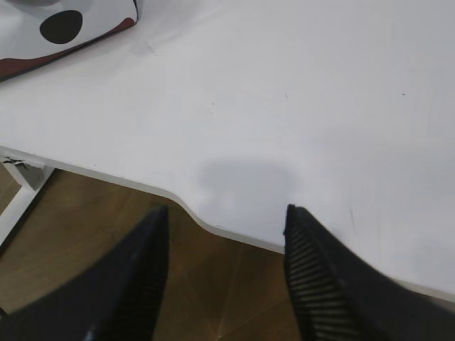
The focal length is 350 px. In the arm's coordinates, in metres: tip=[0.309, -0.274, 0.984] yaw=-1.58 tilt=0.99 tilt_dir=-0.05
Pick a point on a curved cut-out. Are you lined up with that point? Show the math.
Curved cut-out: pixel (193, 213)
Going straight down, the gripper lands at: (208, 317)
Offset right in the image: about -0.016 m
Offset up in the image: about 0.095 m
Image right, in the arm's axes = (cos(yaw), sin(yaw)) = (cos(-1.58), sin(-1.58)) = (-0.009, -1.000)
Image up, in the arm's axes = (-sin(yaw), cos(yaw)) = (1.000, -0.009)
Move = offset right * image right + offset up * image up = -0.016 * (-0.009, -1.000) + 0.095 * (1.000, -0.009) = (0.095, 0.015) m
Goal = tip + move = (0.309, -0.274) + (0.095, 0.015) = (0.404, -0.259) m
Length of the move = sqrt(0.095^2 + 0.015^2) = 0.096 m
Lined up (within 0.02 m)? 0.096 >= 0.02, so no
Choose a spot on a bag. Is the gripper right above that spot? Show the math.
Bag: pixel (64, 28)
Going straight down, the gripper lands at: (208, 317)
Offset right in the image: about -0.180 m
Offset up in the image: about 0.324 m
Image right, in the arm's axes = (cos(yaw), sin(yaw)) = (cos(-1.58), sin(-1.58)) = (-0.009, -1.000)
Image up, in the arm's axes = (-sin(yaw), cos(yaw)) = (1.000, -0.009)
Move = offset right * image right + offset up * image up = -0.180 * (-0.009, -1.000) + 0.324 * (1.000, -0.009) = (0.326, 0.177) m
Goal = tip + move = (0.309, -0.274) + (0.326, 0.177) = (0.635, -0.097) m
Length of the move = sqrt(0.326^2 + 0.177^2) = 0.371 m
Lined up (within 0.02 m)? 0.371 >= 0.02, so no
